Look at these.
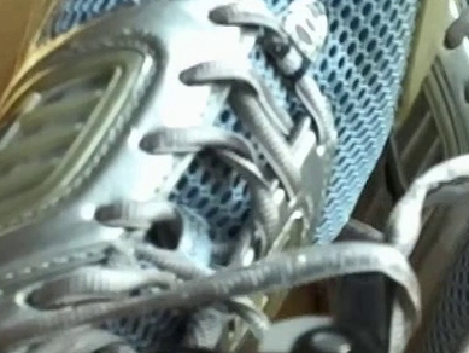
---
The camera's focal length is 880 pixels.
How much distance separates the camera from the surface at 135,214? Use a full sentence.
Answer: In this image, the depth of the surface at 135,214 is roughly 7.0 inches.
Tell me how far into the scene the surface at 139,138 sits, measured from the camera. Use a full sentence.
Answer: The estimated depth of the surface at 139,138 from the camera is 7.3 inches.
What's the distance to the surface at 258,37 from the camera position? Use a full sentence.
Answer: The depth of the surface at 258,37 is 7.9 inches.
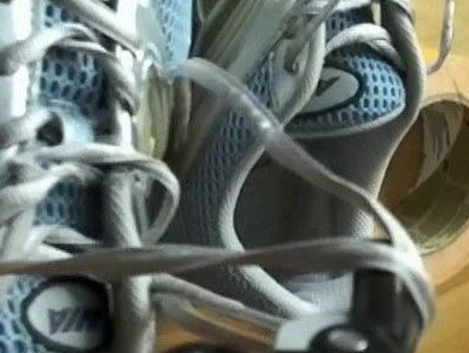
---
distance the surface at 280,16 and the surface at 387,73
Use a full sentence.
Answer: The distance from the surface at 280,16 to the surface at 387,73 is 1.7 inches.
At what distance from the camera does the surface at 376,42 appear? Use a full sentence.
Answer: From the viewpoint of this photo, the surface at 376,42 is 11.9 inches away.
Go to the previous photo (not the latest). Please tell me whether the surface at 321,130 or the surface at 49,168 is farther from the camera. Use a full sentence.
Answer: Of the surface at 321,130 and the surface at 49,168, the more remote from the camera is the surface at 321,130.
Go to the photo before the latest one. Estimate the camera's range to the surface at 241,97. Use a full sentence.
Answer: Seen from the camera, the surface at 241,97 lies at a depth of 7.8 inches.
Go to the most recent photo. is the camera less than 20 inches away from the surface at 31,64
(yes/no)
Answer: Yes.
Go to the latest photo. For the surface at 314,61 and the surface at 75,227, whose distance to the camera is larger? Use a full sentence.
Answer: Out of the surface at 314,61 and the surface at 75,227, the one further from the camera is the surface at 314,61.
